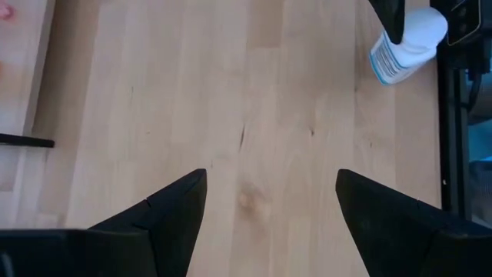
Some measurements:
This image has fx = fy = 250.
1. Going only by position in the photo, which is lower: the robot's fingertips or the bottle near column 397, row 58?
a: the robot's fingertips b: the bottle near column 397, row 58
a
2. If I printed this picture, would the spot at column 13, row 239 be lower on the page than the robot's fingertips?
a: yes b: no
a
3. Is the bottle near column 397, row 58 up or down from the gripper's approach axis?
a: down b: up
b
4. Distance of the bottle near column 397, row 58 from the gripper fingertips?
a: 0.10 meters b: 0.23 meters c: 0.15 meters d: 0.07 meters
b
